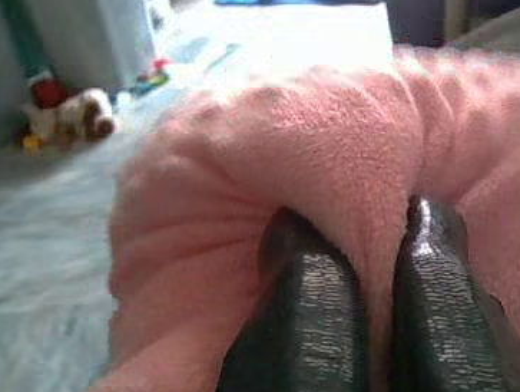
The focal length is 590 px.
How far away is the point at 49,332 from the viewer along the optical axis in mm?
1157

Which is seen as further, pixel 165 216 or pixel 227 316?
pixel 165 216

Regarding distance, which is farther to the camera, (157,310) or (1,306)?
(1,306)

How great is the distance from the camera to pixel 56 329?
1.160m

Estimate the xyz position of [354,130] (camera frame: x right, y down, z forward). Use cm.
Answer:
(1.5, -1.0, 9.2)

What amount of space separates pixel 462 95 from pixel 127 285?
0.078m

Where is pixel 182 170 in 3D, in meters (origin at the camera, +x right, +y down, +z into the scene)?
(-0.014, -0.005, 0.110)

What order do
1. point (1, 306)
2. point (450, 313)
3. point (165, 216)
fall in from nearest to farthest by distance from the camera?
point (450, 313)
point (165, 216)
point (1, 306)

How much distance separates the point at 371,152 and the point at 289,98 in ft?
0.065

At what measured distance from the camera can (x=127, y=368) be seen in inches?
3.45

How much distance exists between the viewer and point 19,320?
119.4cm

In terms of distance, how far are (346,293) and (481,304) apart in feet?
0.052

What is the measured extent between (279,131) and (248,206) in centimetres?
1.4

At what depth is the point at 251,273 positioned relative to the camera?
0.320 feet

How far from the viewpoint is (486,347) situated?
2.32 inches

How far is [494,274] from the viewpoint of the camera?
0.321 feet

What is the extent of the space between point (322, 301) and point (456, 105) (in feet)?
0.224

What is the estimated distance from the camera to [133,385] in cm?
8.2

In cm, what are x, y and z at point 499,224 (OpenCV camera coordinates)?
(4.4, 0.5, 10.4)

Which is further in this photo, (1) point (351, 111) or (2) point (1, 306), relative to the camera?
(2) point (1, 306)

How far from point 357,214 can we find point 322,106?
25mm

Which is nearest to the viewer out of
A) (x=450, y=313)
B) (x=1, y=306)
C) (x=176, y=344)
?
(x=450, y=313)

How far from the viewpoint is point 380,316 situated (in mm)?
72
